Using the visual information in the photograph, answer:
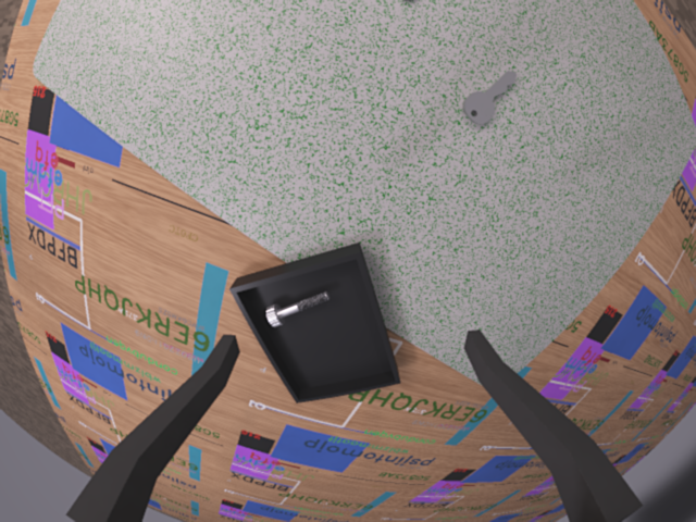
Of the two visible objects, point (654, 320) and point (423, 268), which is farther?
point (654, 320)

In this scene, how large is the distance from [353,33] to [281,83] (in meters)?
0.05

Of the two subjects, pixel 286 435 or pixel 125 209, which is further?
pixel 286 435

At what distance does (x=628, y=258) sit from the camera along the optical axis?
195 millimetres

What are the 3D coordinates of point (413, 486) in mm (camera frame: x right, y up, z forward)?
(93, -319, 344)

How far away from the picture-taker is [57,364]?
261mm

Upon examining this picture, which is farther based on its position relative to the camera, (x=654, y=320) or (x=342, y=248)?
(x=654, y=320)

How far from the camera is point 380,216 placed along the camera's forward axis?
0.18 metres

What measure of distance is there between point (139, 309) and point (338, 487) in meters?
0.34

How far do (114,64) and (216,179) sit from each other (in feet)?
0.39

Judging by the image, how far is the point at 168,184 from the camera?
0.566 ft

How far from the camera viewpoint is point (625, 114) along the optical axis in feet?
0.47

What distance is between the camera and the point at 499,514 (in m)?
0.46

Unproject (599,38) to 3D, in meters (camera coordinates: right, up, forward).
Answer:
(0.178, 0.157, 0.121)

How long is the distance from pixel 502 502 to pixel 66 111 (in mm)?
844

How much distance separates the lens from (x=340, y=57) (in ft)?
0.47

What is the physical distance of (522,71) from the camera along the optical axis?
0.460ft
